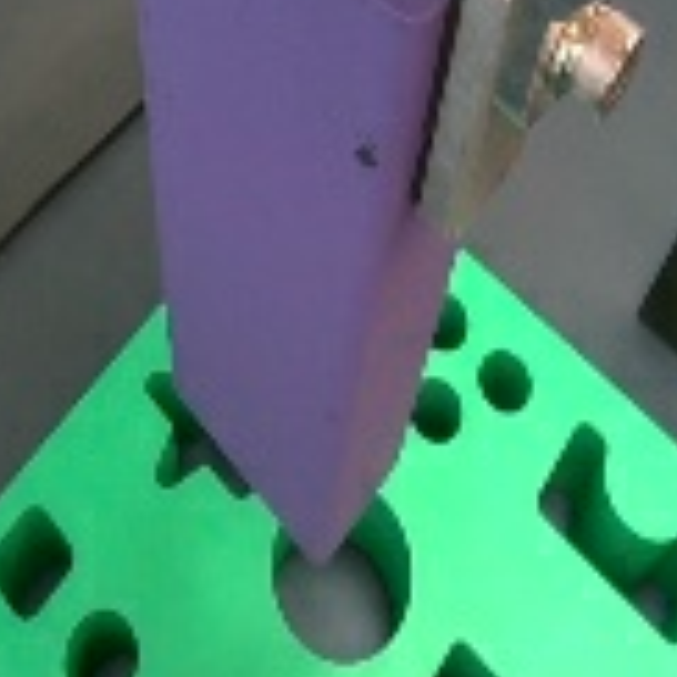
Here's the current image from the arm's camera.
more distant of the point at column 513, row 113 / the green board at column 91, row 574 ... green board at column 91, row 574
more distant of the point at column 674, row 485 / the point at column 263, row 319 ... point at column 674, row 485
the point at column 474, row 319 depth from viewpoint (m) ... 0.38
dist the point at column 474, row 319 to the green board at column 91, row 574 (m) ... 0.17
the point at column 30, row 480 depth estimate (m) ... 0.34
